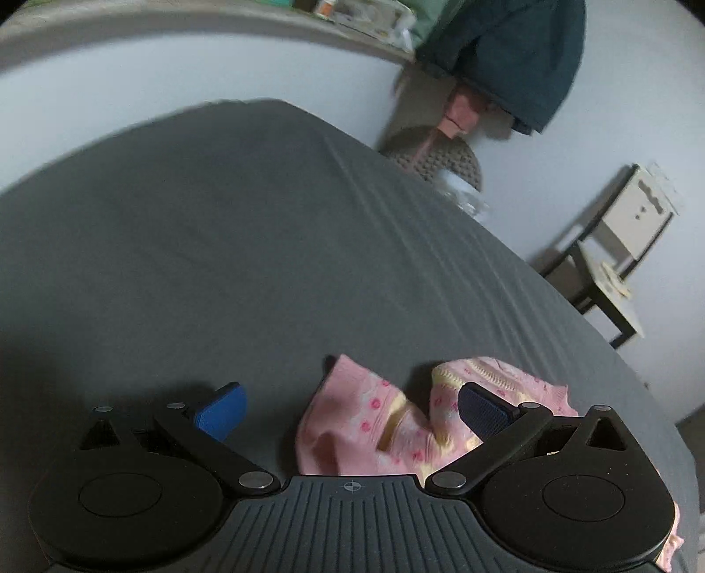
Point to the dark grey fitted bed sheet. column 247, row 229
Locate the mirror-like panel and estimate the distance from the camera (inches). Can't see any mirror-like panel.
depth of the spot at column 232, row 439 6 inches.
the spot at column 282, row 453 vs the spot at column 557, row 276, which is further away The spot at column 557, row 276.
